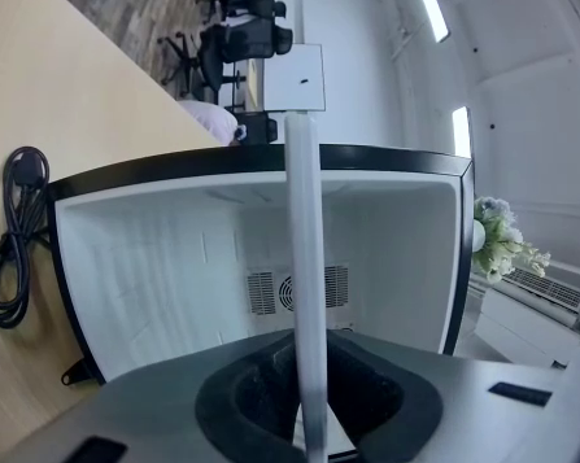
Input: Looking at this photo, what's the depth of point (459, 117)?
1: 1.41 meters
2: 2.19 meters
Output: 1
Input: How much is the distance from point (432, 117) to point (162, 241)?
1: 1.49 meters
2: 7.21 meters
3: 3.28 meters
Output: 3
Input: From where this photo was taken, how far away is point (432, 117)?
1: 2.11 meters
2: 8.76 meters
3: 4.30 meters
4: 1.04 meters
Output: 1
